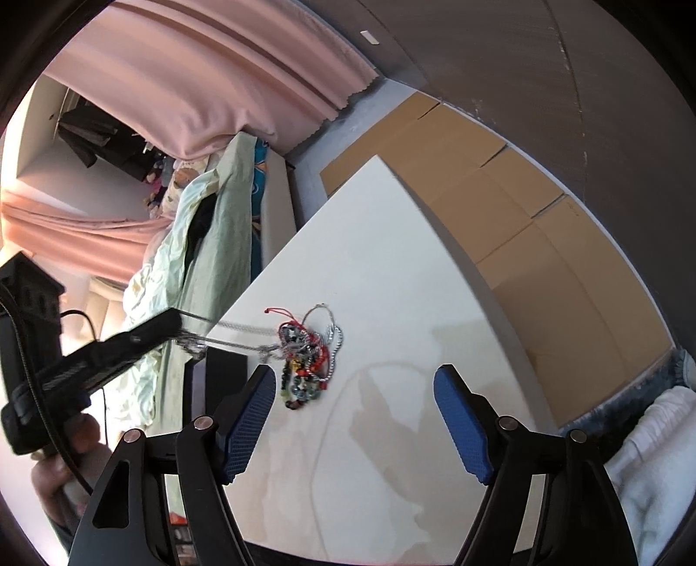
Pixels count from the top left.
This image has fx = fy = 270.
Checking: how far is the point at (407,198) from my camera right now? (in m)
Depth: 0.215m.
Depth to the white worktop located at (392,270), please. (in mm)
About 207mm.
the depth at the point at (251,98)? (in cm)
The point at (251,98) sits about 109.1cm away.
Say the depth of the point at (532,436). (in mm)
Looks like 62mm.
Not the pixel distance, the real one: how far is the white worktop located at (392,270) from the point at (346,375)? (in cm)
Estimated: 9.0cm.
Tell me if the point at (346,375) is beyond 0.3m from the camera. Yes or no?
no
